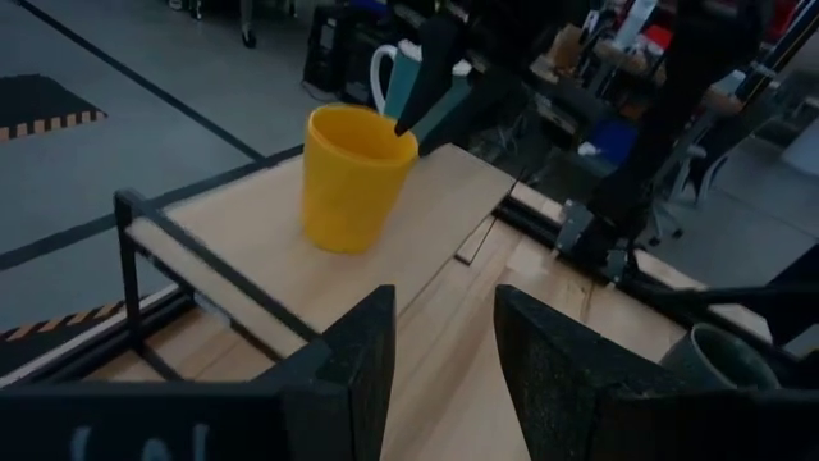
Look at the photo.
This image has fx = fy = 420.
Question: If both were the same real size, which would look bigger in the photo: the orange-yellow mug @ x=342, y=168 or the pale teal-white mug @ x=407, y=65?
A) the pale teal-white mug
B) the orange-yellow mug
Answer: B

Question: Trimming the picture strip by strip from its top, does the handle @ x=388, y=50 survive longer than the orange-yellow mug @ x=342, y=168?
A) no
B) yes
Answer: A

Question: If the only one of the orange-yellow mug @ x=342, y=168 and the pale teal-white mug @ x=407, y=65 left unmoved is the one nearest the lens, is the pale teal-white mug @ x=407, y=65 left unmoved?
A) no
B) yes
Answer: A

